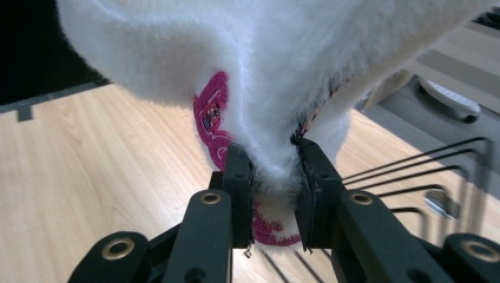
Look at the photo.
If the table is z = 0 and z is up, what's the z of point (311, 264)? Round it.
Its height is 0 cm.
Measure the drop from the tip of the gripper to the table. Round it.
The tips are 23 cm up.
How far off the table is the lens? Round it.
It's 31 cm up.
